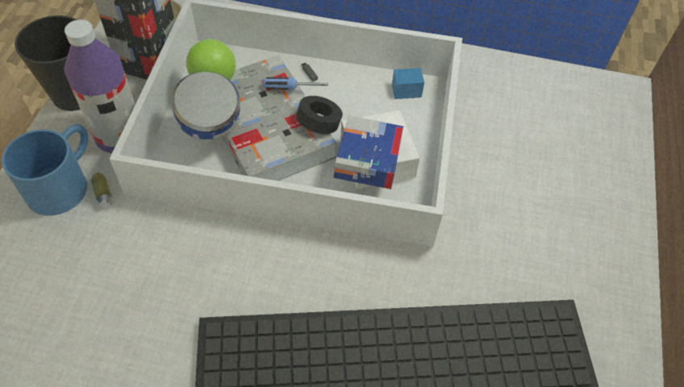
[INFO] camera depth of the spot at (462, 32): 138.5 cm
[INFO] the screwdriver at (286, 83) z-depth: 89.8 cm
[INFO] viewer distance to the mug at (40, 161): 85.3 cm
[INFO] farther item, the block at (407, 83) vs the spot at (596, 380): The block at (407, 83)
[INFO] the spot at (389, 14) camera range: 139.2 cm
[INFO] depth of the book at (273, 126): 88.0 cm
